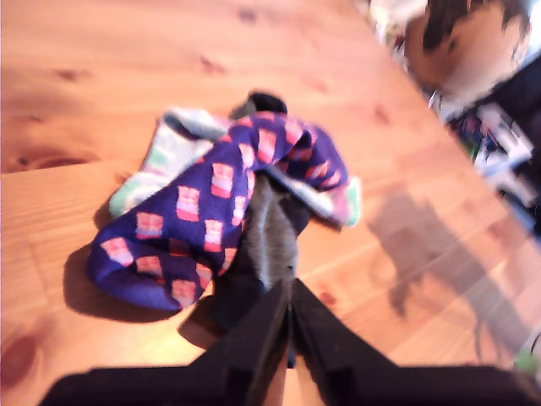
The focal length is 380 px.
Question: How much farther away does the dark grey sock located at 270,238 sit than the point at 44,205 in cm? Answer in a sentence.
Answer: The depth of the dark grey sock located at 270,238 exceeds that of the point at 44,205 by 4.6 cm.

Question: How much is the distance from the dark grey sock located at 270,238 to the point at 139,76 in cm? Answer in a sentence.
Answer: Measured in 3D, the distance from the dark grey sock located at 270,238 to the point at 139,76 is 20.2 cm.

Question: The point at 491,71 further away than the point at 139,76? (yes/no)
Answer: Yes

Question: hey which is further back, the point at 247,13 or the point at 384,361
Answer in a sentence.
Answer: Seen from the camera, of the point at 247,13 and the point at 384,361 the further one is the point at 247,13.

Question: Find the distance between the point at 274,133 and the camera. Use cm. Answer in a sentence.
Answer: Seen from the camera, the point at 274,133 lies at a depth of 29.0 cm.

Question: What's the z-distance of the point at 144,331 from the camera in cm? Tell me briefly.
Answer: The depth of the point at 144,331 is 24.5 cm.

